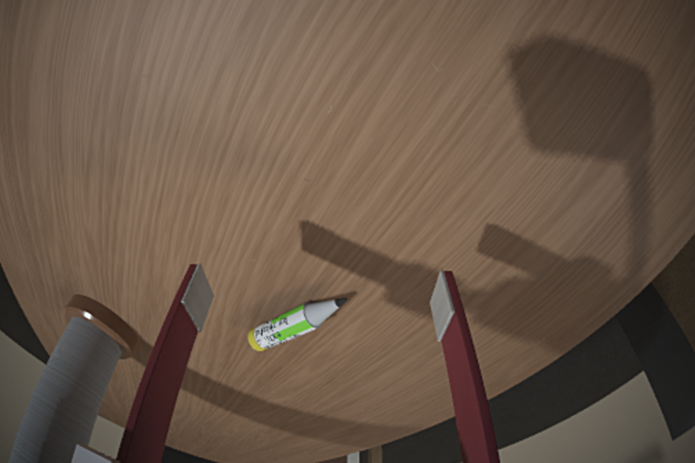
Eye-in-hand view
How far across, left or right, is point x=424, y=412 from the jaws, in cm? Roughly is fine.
right by 11 centimeters
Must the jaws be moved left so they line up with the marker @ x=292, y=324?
yes
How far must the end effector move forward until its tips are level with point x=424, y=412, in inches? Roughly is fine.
2 inches
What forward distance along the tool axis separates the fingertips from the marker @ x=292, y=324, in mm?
35 millimeters
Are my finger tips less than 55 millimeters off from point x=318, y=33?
no
